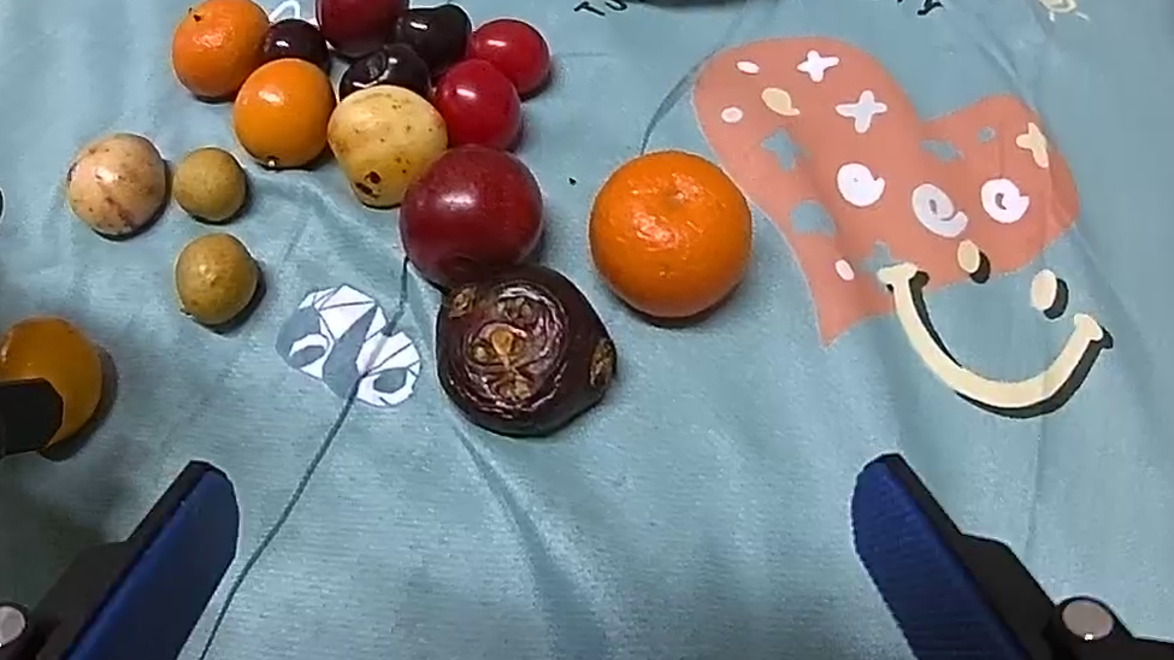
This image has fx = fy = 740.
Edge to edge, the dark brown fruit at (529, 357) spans 0.045 m.
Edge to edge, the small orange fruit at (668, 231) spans 0.044 m.
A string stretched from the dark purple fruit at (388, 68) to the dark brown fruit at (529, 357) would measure 0.122 m.
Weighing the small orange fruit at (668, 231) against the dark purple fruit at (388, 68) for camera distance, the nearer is the small orange fruit.
